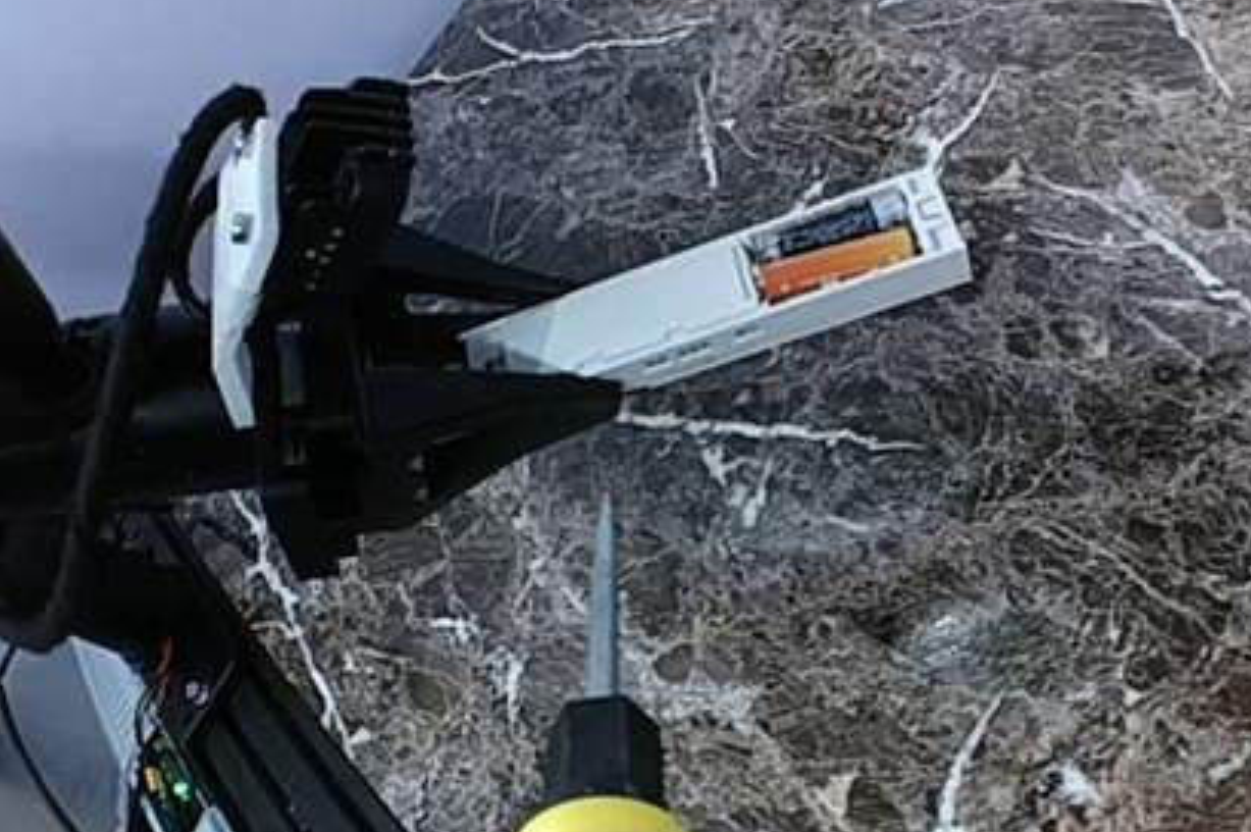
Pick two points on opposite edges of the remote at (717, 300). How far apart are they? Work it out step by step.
Physical size ≈ 3.5 cm
Endpoints: (699, 246), (738, 359)
Size in the image = √((738 - 699)² + (359 - 246)²) = 120 px
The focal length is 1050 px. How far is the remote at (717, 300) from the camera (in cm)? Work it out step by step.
Depth = focal length · physical size / size in the image = 1050 · 3.5 / 120 = 30.6 cm
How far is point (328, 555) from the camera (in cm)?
28.5
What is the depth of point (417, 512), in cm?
30.3
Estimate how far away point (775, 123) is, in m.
0.483
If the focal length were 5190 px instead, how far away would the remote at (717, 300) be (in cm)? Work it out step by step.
Depth = focal length · physical size / size in the image = 5190 · 3.5 / 120 = 151.4 cm
